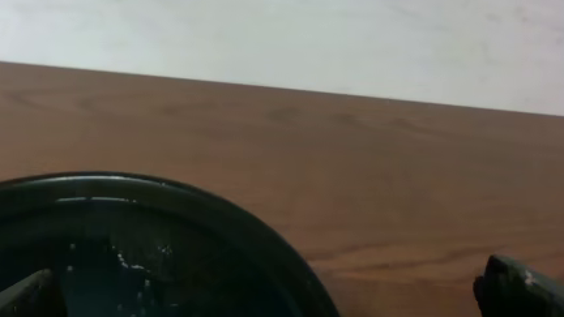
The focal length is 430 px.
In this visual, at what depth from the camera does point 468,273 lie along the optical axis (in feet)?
1.139

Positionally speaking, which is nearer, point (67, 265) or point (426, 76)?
point (67, 265)

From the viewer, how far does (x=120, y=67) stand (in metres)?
0.598

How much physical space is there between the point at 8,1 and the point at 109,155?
31.4 cm

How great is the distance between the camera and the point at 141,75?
601mm

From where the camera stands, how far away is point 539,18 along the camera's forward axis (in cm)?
57.4

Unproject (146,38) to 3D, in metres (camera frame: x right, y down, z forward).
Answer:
(-0.189, -0.168, 0.576)

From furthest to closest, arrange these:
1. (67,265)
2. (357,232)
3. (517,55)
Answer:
(517,55) → (357,232) → (67,265)

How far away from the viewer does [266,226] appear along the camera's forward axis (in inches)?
13.21

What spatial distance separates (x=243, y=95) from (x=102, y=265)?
1.090 feet

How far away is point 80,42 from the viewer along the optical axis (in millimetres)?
578

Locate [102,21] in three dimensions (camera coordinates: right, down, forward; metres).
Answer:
(-0.247, -0.189, 0.563)

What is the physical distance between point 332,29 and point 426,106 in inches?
7.05

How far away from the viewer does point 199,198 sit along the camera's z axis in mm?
353

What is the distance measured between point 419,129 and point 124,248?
394 millimetres

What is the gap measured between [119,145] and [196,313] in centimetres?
23.2

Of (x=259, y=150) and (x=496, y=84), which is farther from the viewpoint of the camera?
(x=496, y=84)

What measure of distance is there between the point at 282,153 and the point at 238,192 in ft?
0.292

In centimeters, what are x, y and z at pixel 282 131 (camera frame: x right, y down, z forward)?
(0.0, -3.3, 50.9)

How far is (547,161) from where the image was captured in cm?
52.2

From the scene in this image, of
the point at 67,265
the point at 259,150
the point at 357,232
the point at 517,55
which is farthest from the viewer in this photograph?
the point at 517,55

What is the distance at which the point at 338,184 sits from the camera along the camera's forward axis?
429 millimetres

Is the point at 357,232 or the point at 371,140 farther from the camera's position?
the point at 371,140
